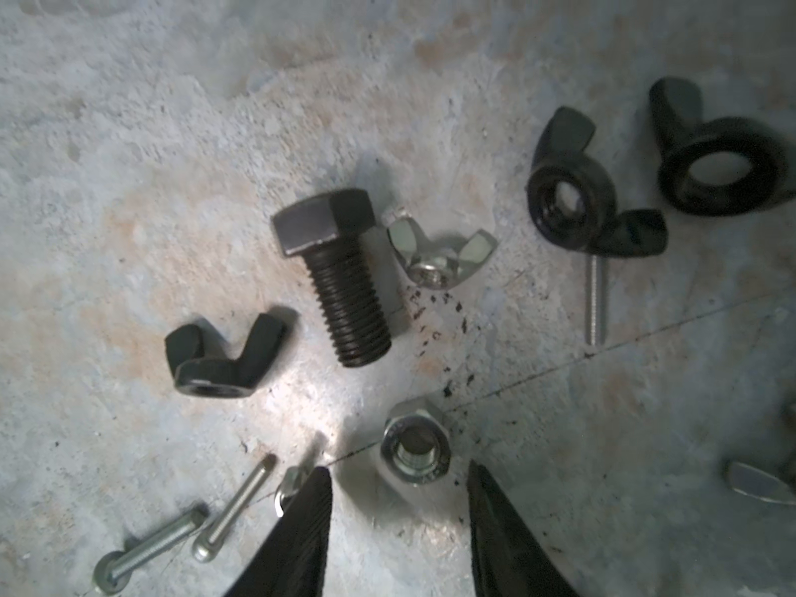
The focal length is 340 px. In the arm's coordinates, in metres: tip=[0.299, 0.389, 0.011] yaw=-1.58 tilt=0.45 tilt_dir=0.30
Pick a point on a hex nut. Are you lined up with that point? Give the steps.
Hex nut: pixel (414, 446)
Where the gripper would land: (390, 479)
Error right in the image ≈ 0.007 m
Error up in the image ≈ 0.012 m
Image right, in the arm's axes = (cos(yaw), sin(yaw)) = (cos(-1.58), sin(-1.58)) = (-0.009, -1.000)
Image up, in the arm's axes = (-sin(yaw), cos(yaw)) = (1.000, -0.009)
Move = error right × image right + error up × image up = 0.007 × (-0.009, -1.000) + 0.012 × (1.000, -0.009) = (0.012, -0.007) m
New position = tip + move = (0.299, 0.389) + (0.012, -0.007) = (0.311, 0.382) m
Length of the move = √(0.012² + (-0.007)²) = 0.014 m
Lined up (within 0.02 m)? 0.014 < 0.02, so yes
